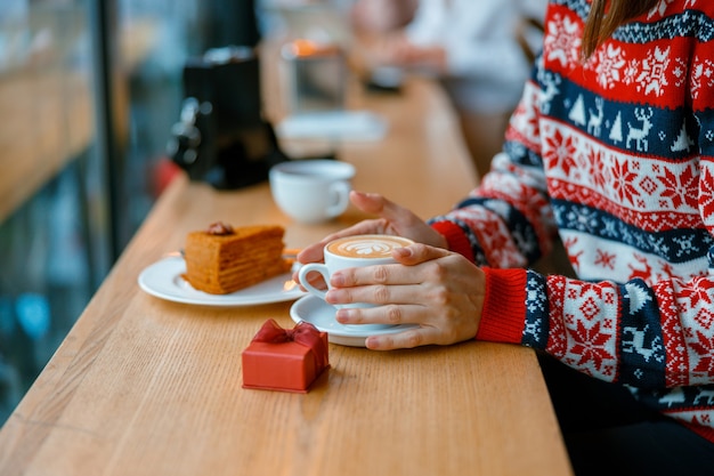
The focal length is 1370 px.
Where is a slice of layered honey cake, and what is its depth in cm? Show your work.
Pixel: (234, 257)
Edge pixels: (186, 265), (283, 248)
Apparent size = sqrt((283 - 186)^2 + (265 - 248)^2) = 98 px
Actual size ≈ 11.2 cm
Depth = focal length * actual size / apparent size = 1370 * 11.2 / 98 = 156.6 cm
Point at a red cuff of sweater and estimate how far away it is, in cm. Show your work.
Pixel: (503, 306)
Edge pixels: (500, 341), (508, 269)
Apparent size = sqrt((508 - 500)^2 + (341 - 269)^2) = 72 px
Actual size ≈ 7.4 cm
Depth = focal length * actual size / apparent size = 1370 * 7.4 / 72 = 140.8 cm
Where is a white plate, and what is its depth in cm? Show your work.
Pixel: (186, 293)
Edge pixels: (138, 280), (303, 295)
Apparent size = sqrt((303 - 138)^2 + (295 - 280)^2) = 166 px
Actual size ≈ 18.9 cm
Depth = focal length * actual size / apparent size = 1370 * 18.9 / 166 = 156.0 cm
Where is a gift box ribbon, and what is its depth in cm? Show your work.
Pixel: (297, 337)
Edge pixels: (260, 328), (326, 348)
Apparent size = sqrt((326 - 260)^2 + (348 - 328)^2) = 69 px
Actual size ≈ 6.7 cm
Depth = focal length * actual size / apparent size = 1370 * 6.7 / 69 = 133.0 cm
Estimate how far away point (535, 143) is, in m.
1.80
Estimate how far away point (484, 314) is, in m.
1.41
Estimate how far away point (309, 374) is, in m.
1.31
